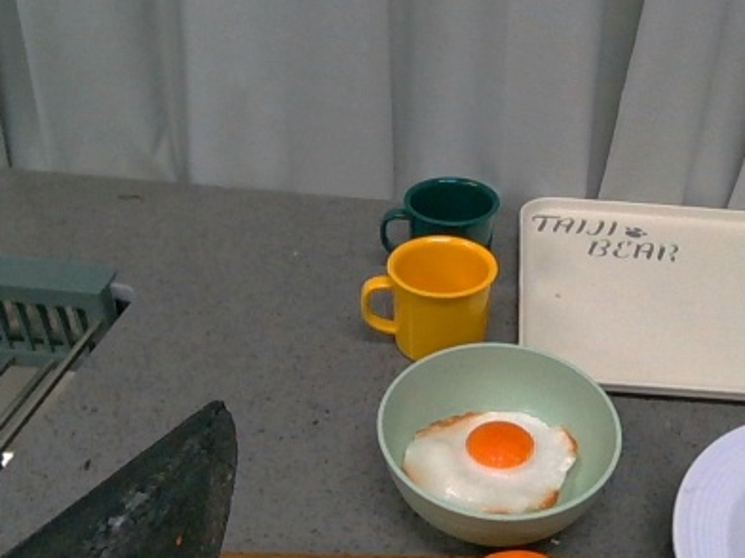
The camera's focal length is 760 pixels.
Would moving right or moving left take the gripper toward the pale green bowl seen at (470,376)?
left
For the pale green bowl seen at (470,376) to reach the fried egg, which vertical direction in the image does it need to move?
down
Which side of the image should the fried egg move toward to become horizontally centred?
left
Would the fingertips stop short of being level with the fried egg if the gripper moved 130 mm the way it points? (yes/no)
yes
